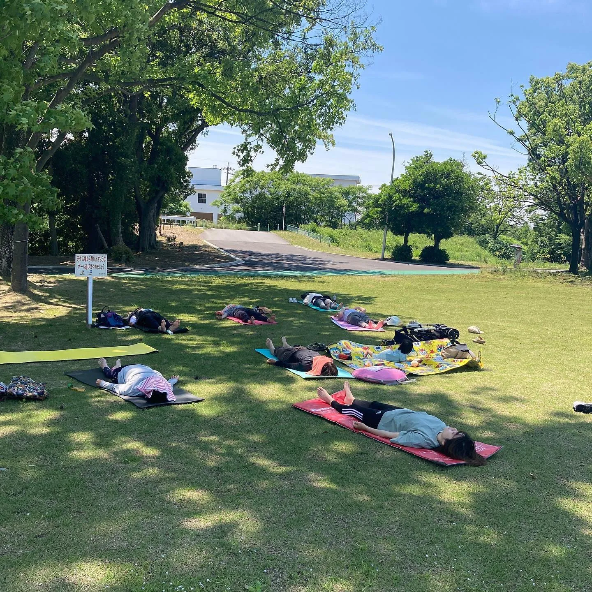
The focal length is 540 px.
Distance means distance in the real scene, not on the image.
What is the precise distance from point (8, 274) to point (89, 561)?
1343cm

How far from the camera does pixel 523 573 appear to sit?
3.41m

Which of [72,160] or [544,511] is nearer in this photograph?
[544,511]

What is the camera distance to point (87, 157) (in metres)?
21.9

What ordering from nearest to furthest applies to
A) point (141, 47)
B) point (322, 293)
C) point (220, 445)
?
point (220, 445), point (141, 47), point (322, 293)

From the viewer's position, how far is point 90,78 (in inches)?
507

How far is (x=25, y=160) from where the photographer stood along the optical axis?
816 centimetres

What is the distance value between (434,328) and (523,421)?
4.11 meters

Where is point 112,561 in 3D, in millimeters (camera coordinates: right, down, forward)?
(-1116, 1617, 3264)

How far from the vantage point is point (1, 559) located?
321 cm

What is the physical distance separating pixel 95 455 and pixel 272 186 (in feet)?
202

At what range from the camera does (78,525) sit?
143 inches

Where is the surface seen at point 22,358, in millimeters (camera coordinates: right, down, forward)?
(-4004, 919, 7852)

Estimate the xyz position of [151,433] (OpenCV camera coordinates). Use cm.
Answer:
(-146, 138, 540)

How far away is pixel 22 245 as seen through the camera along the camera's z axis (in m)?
13.1

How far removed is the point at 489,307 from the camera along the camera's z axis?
16062mm

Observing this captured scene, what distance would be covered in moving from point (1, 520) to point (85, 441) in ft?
4.71

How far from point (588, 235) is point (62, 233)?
1139 inches

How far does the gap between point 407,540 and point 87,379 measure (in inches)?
191

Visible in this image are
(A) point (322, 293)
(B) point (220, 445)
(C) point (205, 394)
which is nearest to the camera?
(B) point (220, 445)

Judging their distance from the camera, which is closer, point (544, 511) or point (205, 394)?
point (544, 511)

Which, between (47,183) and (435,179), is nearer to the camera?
(47,183)

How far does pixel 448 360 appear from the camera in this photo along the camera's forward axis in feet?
29.1
